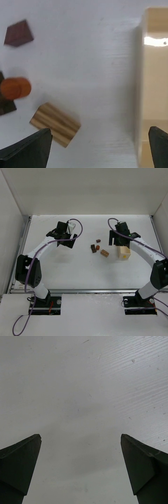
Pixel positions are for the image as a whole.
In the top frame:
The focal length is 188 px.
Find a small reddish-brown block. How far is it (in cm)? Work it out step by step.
Pixel: (17, 33)
Edge pixels: (4, 40), (30, 29)
Apparent size = sqrt((30 - 4)^2 + (40 - 29)^2) = 28 px
True size ≈ 3.5 cm
Depth = focal length * true size / apparent size = 188 * 3.5 / 28 = 23.5 cm
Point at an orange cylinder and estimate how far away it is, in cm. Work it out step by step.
Pixel: (15, 87)
Edge pixels: (15, 78), (16, 99)
Apparent size = sqrt((16 - 15)^2 + (99 - 78)^2) = 21 px
True size ≈ 2.7 cm
Depth = focal length * true size / apparent size = 188 * 2.7 / 21 = 24.2 cm
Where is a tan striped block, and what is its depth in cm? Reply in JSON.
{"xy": [55, 124], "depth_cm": 24.3}
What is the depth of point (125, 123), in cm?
26.8
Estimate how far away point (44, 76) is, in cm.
26.1
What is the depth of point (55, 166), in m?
0.286
